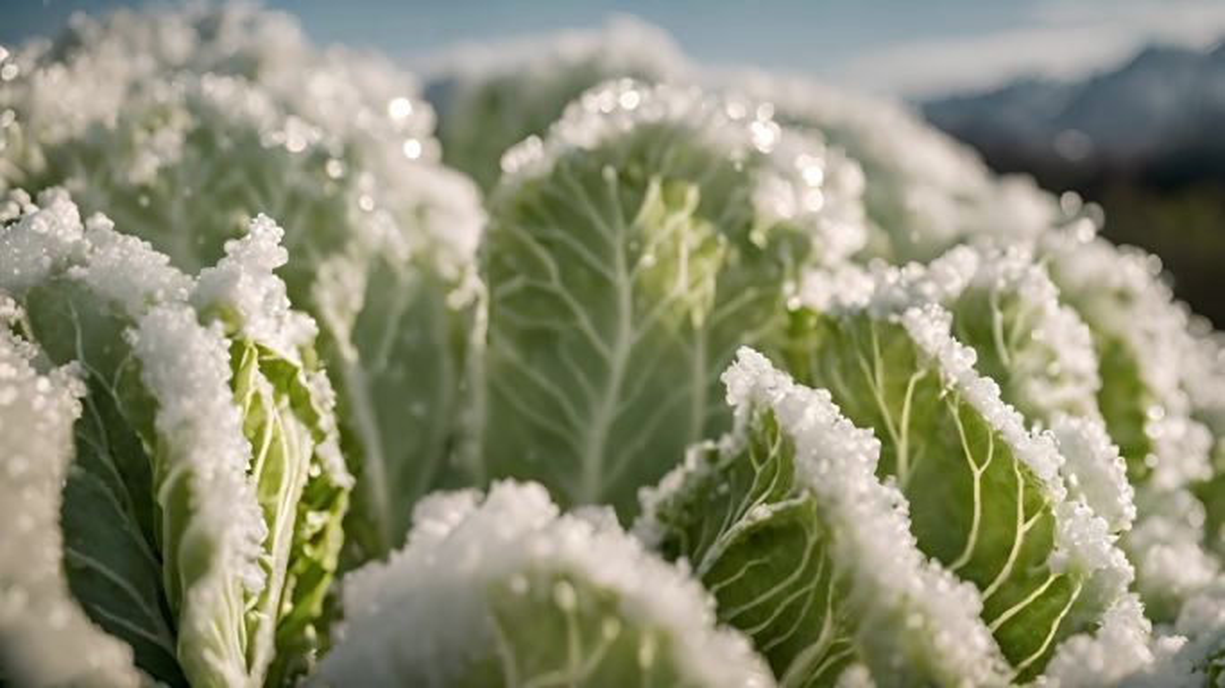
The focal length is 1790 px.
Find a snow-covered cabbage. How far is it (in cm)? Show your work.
Location: (923, 473)
Opposite edges: (701, 448), (1130, 577)
Size in the image = √((1130 − 701)² + (577 − 448)²) = 448 px
Actual size ≈ 15.1 cm
Distance = focal length × actual size / size in the image = 1790 × 15.1 / 448 = 60.3 cm
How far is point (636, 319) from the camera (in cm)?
72.3
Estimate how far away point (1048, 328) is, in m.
0.693
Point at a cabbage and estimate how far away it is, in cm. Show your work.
Location: (642, 278)
Opposite edges: (516, 475), (756, 106)
Size in the image = √((756 − 516)² + (475 − 106)²) = 440 px
Actual size ≈ 17.8 cm
Distance = focal length × actual size / size in the image = 1790 × 17.8 / 440 = 72.4 cm
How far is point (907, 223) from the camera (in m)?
0.955
